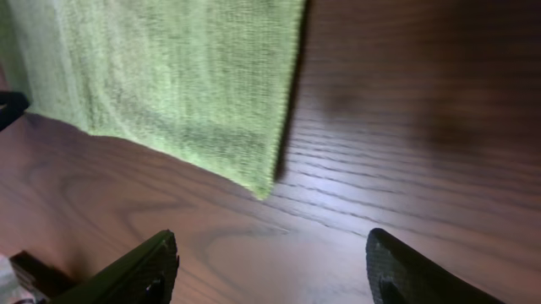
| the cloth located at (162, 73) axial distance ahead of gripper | 105 mm |
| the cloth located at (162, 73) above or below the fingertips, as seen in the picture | above |
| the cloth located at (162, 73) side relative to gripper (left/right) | left |
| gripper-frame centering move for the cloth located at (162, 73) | 67 mm left, 44 mm up |
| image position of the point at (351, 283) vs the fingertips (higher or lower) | lower |
